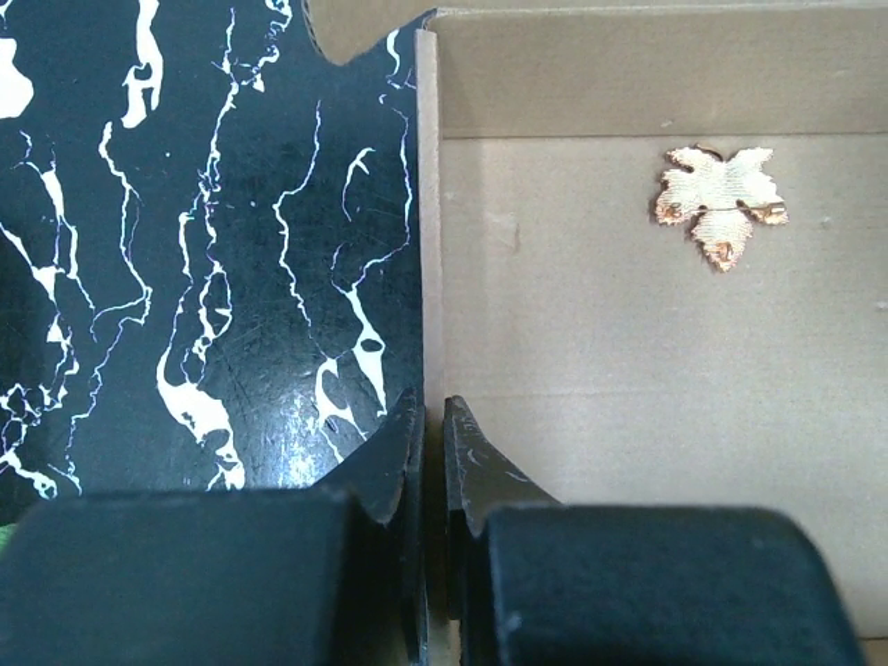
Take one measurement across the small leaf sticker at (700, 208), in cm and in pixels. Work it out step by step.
True size: about 4.5 cm
Opposite edges: (655, 207), (785, 210)
Apparent size = sqrt((785 - 655)^2 + (210 - 207)^2) = 130 px
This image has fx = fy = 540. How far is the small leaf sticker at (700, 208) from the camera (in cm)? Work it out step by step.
Depth = focal length * true size / apparent size = 540 * 4.5 / 130 = 18.7 cm
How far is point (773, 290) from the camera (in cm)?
18.3
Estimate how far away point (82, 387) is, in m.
0.184
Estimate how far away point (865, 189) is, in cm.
18.5
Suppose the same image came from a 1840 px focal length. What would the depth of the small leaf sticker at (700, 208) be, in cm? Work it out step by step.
Depth = focal length * true size / apparent size = 1840 * 4.5 / 130 = 63.7 cm
